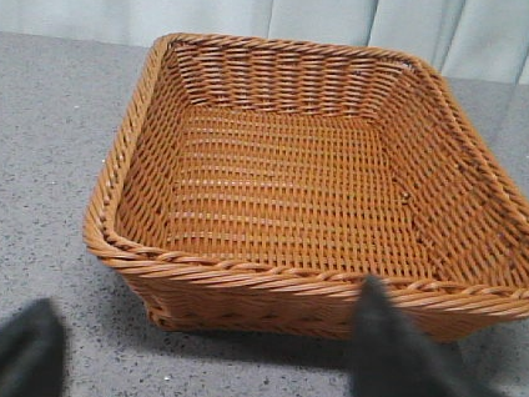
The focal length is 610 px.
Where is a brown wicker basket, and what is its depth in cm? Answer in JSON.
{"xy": [322, 175], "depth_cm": 46.8}
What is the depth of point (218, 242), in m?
0.39
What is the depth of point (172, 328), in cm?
32.8
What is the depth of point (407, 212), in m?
0.43
